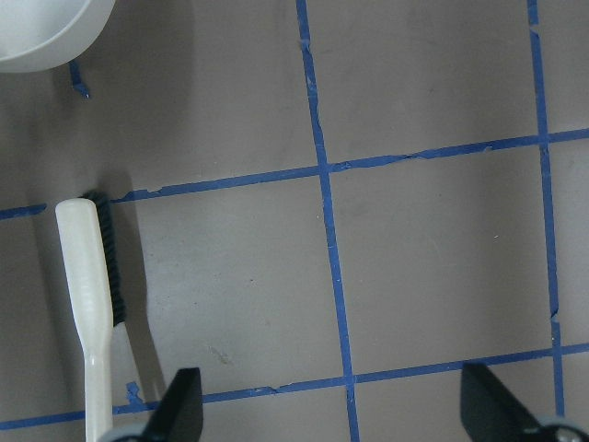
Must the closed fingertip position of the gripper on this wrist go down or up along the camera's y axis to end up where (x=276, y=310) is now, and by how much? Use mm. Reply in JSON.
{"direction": "down", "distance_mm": 42}

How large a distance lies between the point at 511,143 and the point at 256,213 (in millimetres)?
282

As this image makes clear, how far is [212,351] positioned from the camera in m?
0.48

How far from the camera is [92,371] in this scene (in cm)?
41.9

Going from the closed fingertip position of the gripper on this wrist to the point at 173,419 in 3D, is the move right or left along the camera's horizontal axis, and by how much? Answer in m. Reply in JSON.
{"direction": "left", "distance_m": 0.045}

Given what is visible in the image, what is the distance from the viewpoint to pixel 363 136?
0.45 meters

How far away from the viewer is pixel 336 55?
0.45 m

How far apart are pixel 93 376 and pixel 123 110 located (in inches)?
10.67

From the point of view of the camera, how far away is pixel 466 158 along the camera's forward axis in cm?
45.7

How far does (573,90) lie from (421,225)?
0.21m

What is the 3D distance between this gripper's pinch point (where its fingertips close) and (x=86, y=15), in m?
0.32

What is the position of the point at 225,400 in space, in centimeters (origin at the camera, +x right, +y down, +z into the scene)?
(-8.0, 20.4, 48.7)

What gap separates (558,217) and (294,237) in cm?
28.7

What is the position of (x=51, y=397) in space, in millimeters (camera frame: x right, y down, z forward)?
(-279, 201, 486)

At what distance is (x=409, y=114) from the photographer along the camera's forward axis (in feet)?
1.48

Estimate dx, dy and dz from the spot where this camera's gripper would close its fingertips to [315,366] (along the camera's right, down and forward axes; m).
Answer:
(0.009, 0.107, 0.323)

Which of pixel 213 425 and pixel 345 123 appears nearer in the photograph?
pixel 345 123

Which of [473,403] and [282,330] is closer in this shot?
[473,403]

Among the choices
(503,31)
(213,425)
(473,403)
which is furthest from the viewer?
(213,425)

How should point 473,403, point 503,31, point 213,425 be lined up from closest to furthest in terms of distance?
point 473,403 → point 503,31 → point 213,425

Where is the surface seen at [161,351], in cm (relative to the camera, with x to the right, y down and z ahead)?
(-15.1, 14.6, 48.0)

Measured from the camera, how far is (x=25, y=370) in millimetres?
482

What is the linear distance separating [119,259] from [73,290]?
6.1 cm

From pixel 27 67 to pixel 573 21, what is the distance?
0.52 m

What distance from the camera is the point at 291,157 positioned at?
1.498 feet

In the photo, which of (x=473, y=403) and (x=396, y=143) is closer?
(x=473, y=403)

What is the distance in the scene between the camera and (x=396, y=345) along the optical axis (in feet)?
1.58
